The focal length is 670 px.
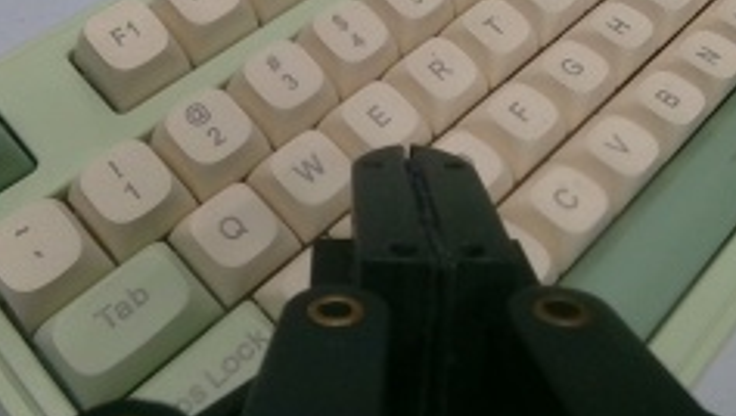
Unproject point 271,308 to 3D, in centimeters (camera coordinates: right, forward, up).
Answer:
(-1.7, 12.0, -1.8)

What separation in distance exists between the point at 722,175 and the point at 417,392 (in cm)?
9.7

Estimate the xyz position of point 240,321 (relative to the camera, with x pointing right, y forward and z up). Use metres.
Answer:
(-0.022, 0.116, -0.019)

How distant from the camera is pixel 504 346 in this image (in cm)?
7.4

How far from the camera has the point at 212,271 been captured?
120 millimetres

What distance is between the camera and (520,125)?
0.141 m

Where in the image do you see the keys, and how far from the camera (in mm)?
(383, 122), 138 mm

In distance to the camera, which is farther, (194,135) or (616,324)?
(194,135)

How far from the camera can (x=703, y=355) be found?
13.0cm

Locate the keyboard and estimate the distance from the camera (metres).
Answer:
(147, 54), 0.132 metres

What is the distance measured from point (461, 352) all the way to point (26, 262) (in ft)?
0.251

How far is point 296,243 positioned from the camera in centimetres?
12.8

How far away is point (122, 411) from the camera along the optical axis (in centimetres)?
6.2

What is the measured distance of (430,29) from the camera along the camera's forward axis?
152 millimetres

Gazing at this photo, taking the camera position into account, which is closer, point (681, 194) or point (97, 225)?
point (97, 225)

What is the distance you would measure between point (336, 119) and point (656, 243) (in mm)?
67

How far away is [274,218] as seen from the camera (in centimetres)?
12.5
